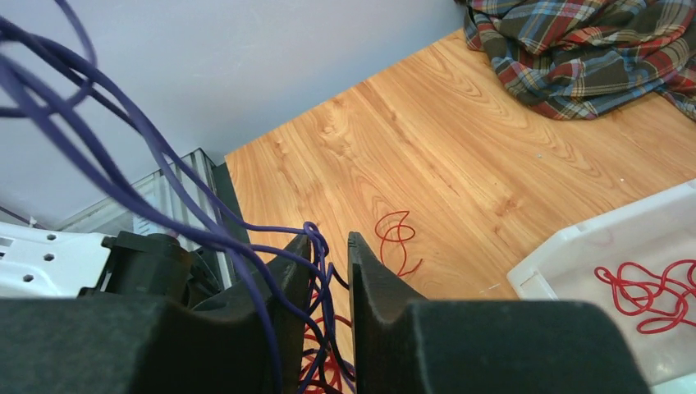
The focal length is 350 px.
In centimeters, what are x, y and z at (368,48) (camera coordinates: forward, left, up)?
(60.0, -4.0, 25.1)

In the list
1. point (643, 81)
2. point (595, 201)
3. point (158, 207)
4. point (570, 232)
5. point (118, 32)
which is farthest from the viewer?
point (158, 207)

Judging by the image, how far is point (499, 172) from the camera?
1.360 ft

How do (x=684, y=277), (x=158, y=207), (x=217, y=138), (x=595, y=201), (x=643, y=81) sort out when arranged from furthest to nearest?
(x=217, y=138), (x=158, y=207), (x=643, y=81), (x=595, y=201), (x=684, y=277)

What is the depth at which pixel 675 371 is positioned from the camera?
0.268 meters

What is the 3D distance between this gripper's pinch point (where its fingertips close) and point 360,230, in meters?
0.277

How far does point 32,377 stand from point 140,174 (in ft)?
2.140

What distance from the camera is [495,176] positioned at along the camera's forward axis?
413 mm

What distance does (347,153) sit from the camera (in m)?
0.502

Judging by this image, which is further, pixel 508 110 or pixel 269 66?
pixel 269 66

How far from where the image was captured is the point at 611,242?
297mm

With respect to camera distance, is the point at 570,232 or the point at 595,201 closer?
the point at 570,232

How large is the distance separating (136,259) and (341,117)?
351 mm

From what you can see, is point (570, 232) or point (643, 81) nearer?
point (570, 232)

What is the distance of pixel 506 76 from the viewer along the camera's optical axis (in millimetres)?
469

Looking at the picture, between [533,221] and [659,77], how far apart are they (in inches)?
8.93

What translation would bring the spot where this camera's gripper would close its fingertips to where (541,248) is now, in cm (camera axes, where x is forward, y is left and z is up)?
(14.1, -16.9, -2.5)

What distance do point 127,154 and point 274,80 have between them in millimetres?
265

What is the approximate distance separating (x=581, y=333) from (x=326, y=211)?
425 mm

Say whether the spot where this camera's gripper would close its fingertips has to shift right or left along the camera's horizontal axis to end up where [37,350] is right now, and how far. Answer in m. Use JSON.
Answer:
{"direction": "left", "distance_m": 0.021}

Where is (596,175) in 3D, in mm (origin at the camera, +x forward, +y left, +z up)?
(378, -272, 21)

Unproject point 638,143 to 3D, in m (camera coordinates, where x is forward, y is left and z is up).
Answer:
(0.386, -0.324, 0.057)

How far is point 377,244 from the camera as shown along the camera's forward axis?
1.333 ft

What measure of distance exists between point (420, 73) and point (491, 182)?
0.237 m

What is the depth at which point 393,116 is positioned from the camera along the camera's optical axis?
0.519 metres

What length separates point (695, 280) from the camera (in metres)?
0.295

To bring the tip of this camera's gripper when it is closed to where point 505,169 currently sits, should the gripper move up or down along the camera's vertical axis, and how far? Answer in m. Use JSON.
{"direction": "up", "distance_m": 0.050}
